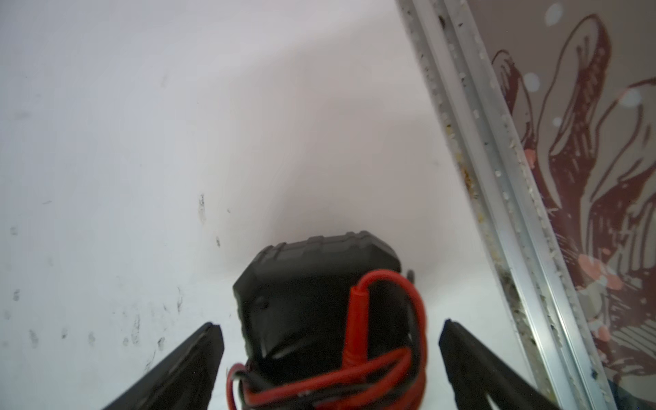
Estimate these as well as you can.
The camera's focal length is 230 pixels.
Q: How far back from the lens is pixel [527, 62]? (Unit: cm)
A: 14.9 cm
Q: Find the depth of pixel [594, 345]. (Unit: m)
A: 0.165 m
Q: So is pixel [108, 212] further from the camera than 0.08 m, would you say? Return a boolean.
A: True
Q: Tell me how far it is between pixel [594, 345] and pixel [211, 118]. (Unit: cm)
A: 29.5 cm
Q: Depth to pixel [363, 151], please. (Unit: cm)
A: 12.5 cm
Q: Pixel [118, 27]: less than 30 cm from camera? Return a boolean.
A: True
